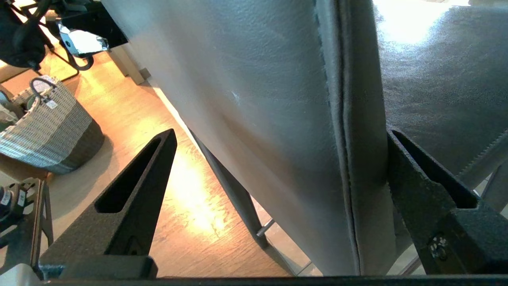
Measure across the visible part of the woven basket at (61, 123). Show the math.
Real size ≈ 39.0 cm
Opposite edges: (32, 165), (77, 101)
Size in pixels = √((77 − 32)² + (165 − 101)²) = 78 px
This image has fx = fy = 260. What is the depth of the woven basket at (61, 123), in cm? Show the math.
Depth = focal length × real size / size in pixels = 260 × 39.0 / 78 = 130.0 cm
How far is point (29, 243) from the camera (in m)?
0.391
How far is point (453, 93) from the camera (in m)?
0.257
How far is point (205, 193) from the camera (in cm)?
99.8
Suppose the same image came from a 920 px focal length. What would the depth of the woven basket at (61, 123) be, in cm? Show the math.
Depth = focal length × real size / size in pixels = 920 × 39.0 / 78 = 460.0 cm
